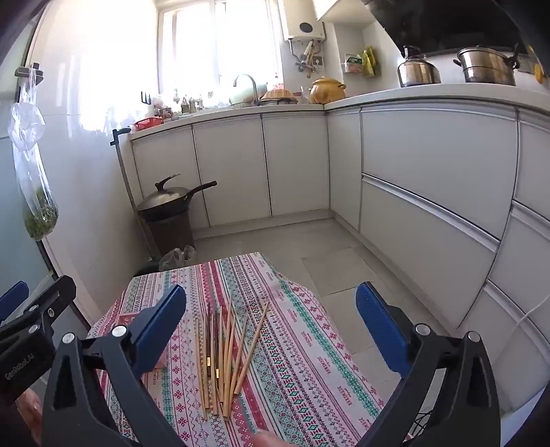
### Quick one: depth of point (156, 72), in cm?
about 130.9 cm

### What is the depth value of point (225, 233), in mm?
about 1375 mm

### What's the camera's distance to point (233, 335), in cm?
about 38.8 cm

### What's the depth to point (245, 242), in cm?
about 128.9 cm

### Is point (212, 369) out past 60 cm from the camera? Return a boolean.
false

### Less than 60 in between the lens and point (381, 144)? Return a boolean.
true

